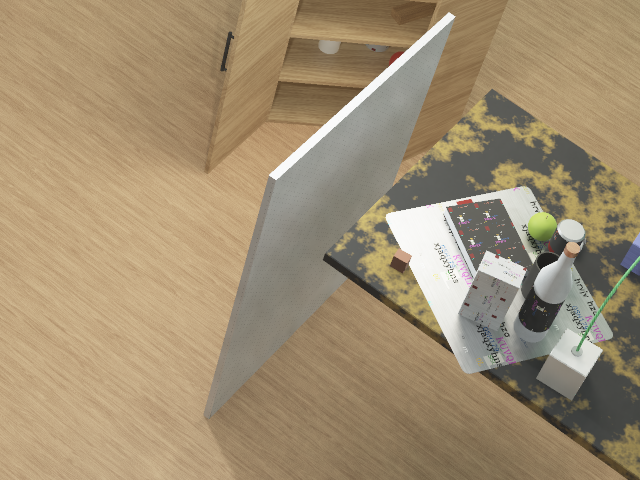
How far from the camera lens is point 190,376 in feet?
14.294

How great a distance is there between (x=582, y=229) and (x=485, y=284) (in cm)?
31.2

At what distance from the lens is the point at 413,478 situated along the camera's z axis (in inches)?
169.38

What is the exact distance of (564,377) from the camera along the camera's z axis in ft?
11.176

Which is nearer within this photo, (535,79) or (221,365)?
(221,365)

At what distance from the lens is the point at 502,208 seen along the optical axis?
145.90 inches

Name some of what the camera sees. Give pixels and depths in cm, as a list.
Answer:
- bottle (546,297): 339.1 cm
- block (400,260): 353.8 cm

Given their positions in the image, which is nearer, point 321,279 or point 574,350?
point 574,350

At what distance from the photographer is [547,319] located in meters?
3.450

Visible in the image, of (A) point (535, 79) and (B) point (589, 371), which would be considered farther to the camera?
(A) point (535, 79)

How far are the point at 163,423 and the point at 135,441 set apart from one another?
0.095m

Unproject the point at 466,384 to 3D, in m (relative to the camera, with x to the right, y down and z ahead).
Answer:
(0.417, 0.411, 4.525)

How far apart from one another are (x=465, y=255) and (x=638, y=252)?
1.317 ft

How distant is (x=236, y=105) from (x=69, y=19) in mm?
763

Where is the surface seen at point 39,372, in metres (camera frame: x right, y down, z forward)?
(-0.753, 0.355, 4.269)

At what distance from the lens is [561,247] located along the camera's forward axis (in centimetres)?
358.6

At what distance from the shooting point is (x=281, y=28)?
4.592 metres

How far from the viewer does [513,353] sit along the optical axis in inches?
137.42
